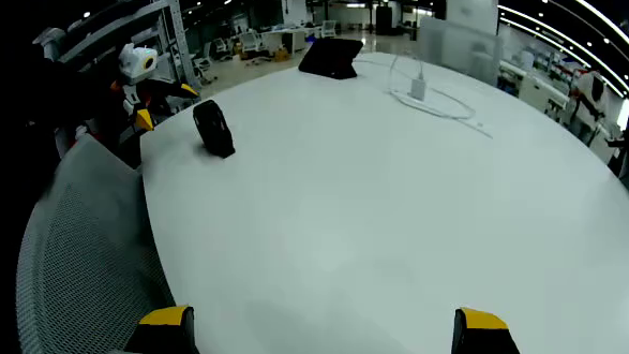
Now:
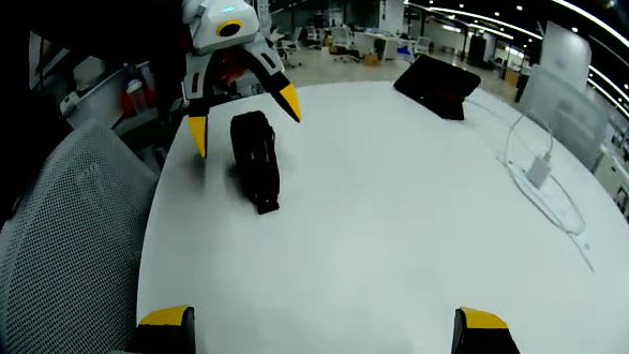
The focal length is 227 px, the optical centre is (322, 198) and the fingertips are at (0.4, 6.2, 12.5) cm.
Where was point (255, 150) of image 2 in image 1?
[214, 120]
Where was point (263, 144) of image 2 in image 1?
[218, 116]
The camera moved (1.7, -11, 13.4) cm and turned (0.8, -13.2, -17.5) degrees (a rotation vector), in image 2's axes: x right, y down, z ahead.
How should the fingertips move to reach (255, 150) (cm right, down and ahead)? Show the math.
Same point in image 1: (214, 120)
Lens distortion: too large to triangulate
Estimated depth ≈ 23.5 cm
Right of the camera ≈ -7.3 cm
Down from the camera ≈ -5.1 cm
From the fingertips = (right, down, depth) − fingertips = (-7.3, -5.1, 23.5) − (0.4, 6.2, 12.5) = (-7.7, -11.3, 11.0) cm
Between the fingers? no
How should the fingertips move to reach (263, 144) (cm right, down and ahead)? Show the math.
Same point in image 1: (218, 116)
Lens distortion: too large to triangulate
Estimated depth ≈ 23.6 cm
Right of the camera ≈ -6.5 cm
Down from the camera ≈ -5.8 cm
From the fingertips = (right, down, depth) − fingertips = (-6.5, -5.8, 23.6) − (0.4, 6.2, 12.5) = (-6.9, -12.0, 11.1) cm
Between the fingers? no
